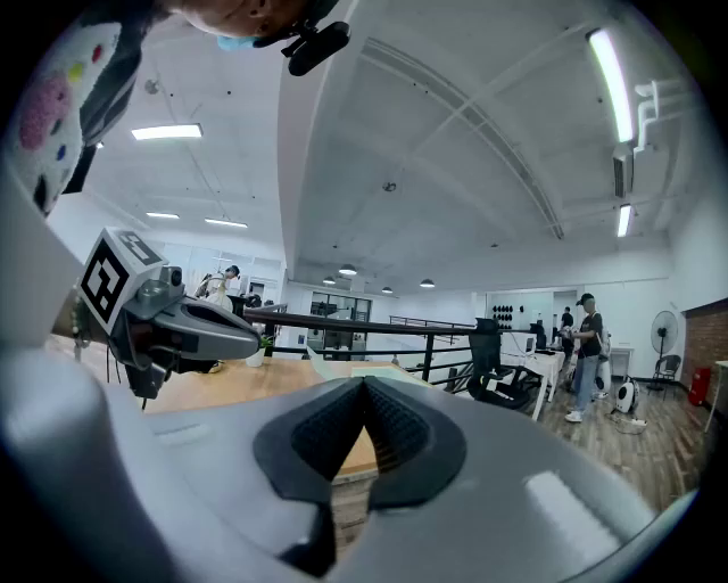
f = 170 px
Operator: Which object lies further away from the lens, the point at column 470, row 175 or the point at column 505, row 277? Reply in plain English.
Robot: The point at column 505, row 277 is the farther one.
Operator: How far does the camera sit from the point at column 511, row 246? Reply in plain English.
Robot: The camera is 14.1 feet from the point at column 511, row 246.
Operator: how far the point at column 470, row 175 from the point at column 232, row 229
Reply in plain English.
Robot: They're about 21.8 feet apart.
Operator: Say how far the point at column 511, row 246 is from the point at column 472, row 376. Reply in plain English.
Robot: I'd say 16.5 feet.
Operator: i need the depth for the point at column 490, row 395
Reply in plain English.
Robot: Maybe 4.1 feet.
